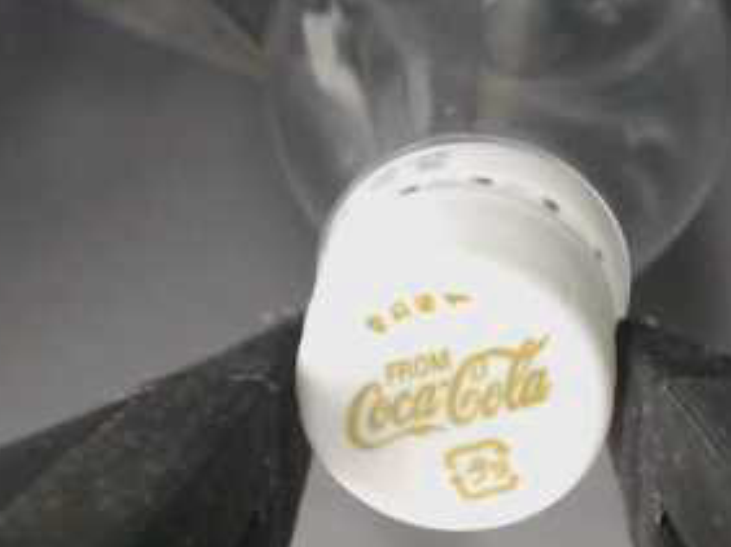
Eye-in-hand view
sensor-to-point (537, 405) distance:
159 mm.
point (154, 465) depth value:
111 mm.
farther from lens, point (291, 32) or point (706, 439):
Point (291, 32).
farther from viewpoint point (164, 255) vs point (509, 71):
Point (164, 255).
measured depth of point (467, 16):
211 mm.
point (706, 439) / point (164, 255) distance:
278 mm.
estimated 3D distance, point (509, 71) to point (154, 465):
109 mm.
